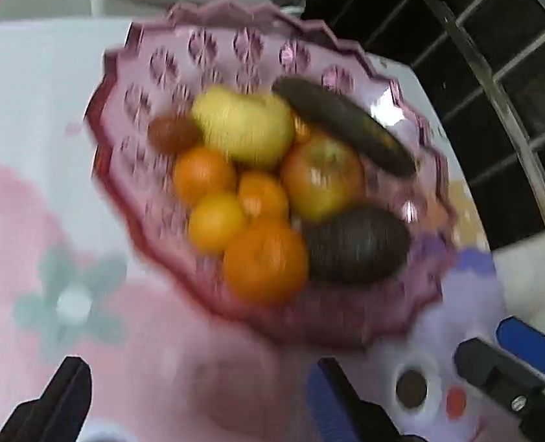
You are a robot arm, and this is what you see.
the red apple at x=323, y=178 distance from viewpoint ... 26.7 centimeters
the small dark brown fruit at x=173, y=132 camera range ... 23.8 centimeters
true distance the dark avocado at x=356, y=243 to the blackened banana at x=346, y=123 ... 8.4 centimeters
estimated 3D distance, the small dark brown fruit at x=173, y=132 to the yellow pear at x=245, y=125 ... 4.5 centimeters
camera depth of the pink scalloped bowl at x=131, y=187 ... 20.1 centimeters
